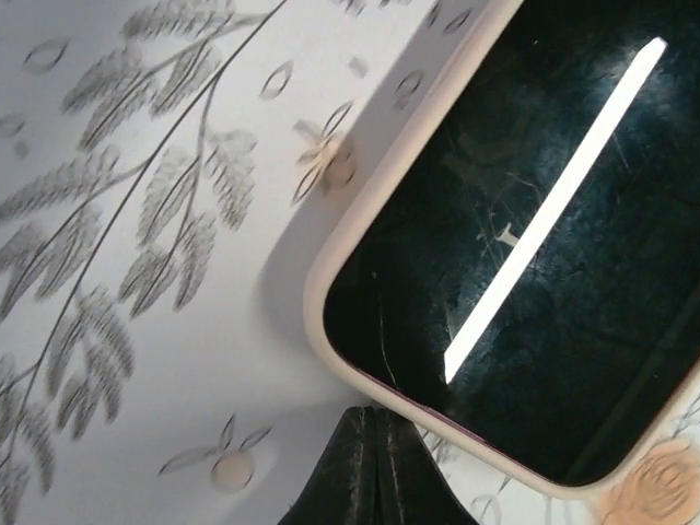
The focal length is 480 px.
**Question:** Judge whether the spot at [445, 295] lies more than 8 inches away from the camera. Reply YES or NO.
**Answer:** NO

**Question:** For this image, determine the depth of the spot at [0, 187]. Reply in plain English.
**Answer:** The spot at [0, 187] has a depth from the camera of 3.2 inches.

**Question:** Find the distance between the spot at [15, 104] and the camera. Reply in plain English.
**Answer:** In camera coordinates, the spot at [15, 104] has a depth of 3.1 inches.

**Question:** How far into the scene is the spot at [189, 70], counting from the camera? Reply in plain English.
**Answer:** The range from the camera to the spot at [189, 70] is 3.2 inches.

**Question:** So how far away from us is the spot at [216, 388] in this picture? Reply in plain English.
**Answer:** From where the picture was taken, the spot at [216, 388] is about 3.6 inches away.

